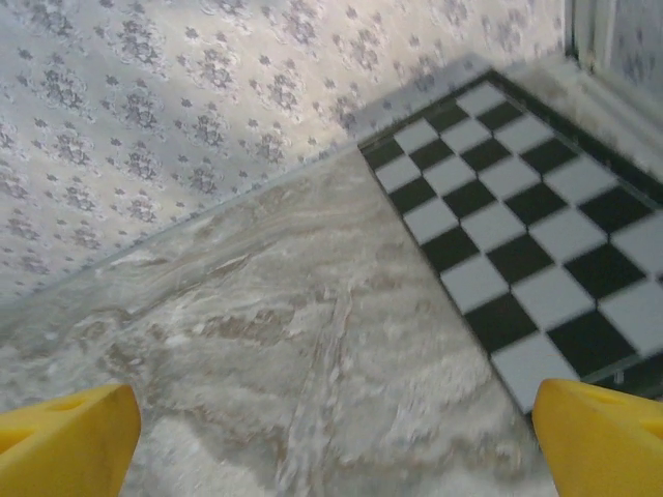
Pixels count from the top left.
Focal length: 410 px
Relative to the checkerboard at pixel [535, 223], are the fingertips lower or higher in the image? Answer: lower
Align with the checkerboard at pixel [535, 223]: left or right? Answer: right
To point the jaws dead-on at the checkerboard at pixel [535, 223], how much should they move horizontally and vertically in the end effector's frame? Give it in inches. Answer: 6 right, 2 down
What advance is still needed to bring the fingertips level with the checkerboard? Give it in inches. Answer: 9
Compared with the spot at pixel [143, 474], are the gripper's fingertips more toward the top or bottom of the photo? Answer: top
